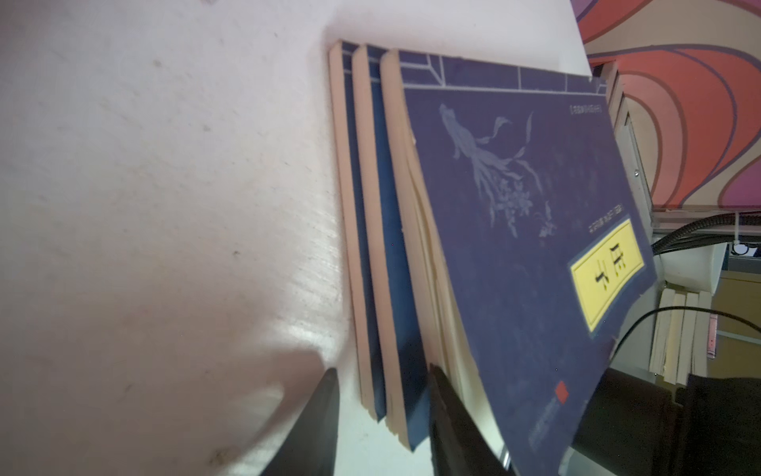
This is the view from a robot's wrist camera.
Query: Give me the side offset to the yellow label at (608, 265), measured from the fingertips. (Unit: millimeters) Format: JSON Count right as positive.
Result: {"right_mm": 139}
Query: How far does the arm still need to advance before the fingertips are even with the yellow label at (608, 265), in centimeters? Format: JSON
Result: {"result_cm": 7.5}
